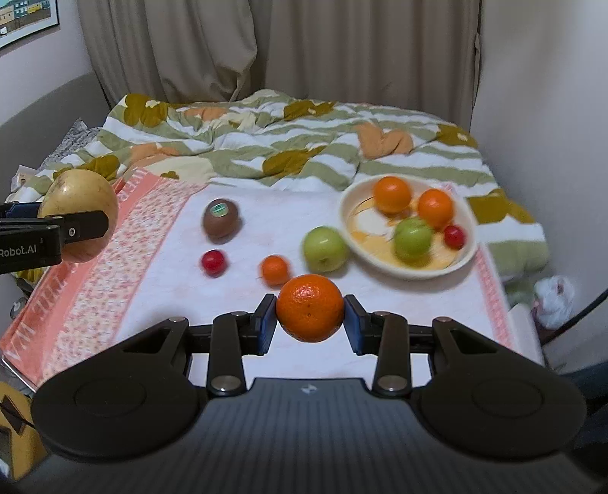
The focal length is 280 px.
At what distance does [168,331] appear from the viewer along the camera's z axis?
8.2 cm

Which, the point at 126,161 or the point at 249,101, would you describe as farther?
the point at 249,101

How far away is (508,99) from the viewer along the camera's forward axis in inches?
32.68

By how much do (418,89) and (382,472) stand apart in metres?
1.62

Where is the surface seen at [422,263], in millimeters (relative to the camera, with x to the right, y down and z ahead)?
(146, 38, 339)

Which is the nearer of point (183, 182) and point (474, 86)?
point (183, 182)

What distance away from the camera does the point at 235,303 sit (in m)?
0.32

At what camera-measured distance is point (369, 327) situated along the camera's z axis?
3.96 inches

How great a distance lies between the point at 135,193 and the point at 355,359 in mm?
494

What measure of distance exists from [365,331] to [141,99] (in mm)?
1366

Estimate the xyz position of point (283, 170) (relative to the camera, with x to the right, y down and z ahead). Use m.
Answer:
(-0.072, -0.190, 0.831)

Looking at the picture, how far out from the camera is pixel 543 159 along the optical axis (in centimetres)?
67.5

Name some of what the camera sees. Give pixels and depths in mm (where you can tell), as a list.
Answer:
- white wall (550, 114)
- kiwi (220, 220): 370 mm
- red fruit (213, 262): 334 mm
- rumpled green-striped floral quilt (289, 148)
- cream bowl (467, 251): 323 mm
- green apple (325, 249): 319 mm

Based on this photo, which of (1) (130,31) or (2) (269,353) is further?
(1) (130,31)

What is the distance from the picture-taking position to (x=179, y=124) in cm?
100.7

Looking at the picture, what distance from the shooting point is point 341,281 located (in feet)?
1.10

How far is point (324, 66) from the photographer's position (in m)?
1.28

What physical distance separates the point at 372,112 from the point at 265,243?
1.04 m
